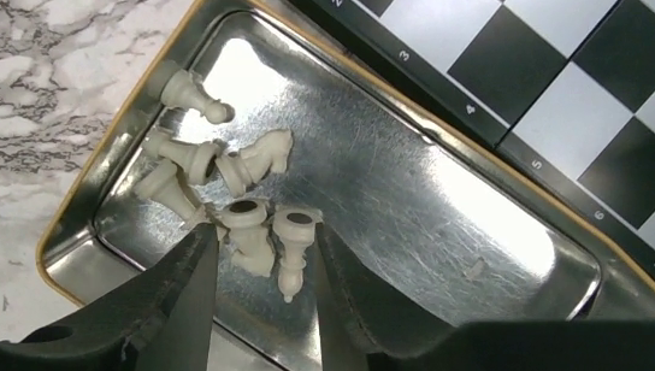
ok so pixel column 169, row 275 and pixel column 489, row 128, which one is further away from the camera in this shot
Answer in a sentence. Comparing how far pixel column 169, row 275 and pixel column 489, row 128 are from the camera, the farther is pixel column 489, row 128.
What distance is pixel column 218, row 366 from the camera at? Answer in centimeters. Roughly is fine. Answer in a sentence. The distance between the camera and pixel column 218, row 366 comes out to 22 cm.
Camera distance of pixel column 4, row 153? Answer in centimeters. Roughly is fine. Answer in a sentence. The camera sees pixel column 4, row 153 at a depth of 21 cm.
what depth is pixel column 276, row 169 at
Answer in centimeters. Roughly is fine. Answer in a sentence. The range from the camera to pixel column 276, row 169 is 21 cm.
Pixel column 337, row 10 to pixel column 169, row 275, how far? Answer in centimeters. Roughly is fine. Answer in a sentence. The distance of pixel column 337, row 10 from pixel column 169, row 275 is about 12 cm.
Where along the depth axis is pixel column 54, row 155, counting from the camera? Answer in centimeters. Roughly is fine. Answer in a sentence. The picture puts pixel column 54, row 155 at a depth of 21 cm.
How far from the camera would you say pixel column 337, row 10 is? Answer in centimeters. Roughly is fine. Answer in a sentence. Along the camera's viewing axis, pixel column 337, row 10 is 19 cm out.
